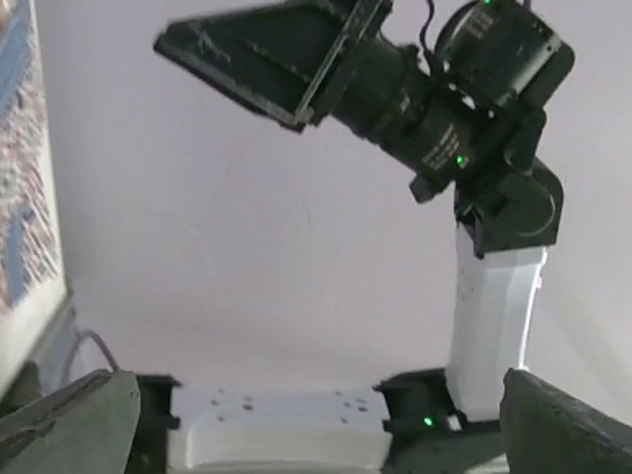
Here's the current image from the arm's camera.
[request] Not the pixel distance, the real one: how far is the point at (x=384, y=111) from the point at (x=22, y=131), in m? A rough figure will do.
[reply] Just about 0.37 m.
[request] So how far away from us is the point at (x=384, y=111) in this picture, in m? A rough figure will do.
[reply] The depth is 0.41 m.
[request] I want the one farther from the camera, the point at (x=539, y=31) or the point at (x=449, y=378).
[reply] I'd go with the point at (x=449, y=378).
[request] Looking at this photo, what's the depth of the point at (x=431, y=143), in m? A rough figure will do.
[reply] 0.43 m or so.
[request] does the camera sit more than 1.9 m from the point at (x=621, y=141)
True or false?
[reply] false
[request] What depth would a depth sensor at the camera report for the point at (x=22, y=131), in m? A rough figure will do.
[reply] Roughly 0.60 m from the viewpoint.
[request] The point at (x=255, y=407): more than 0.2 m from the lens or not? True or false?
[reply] true
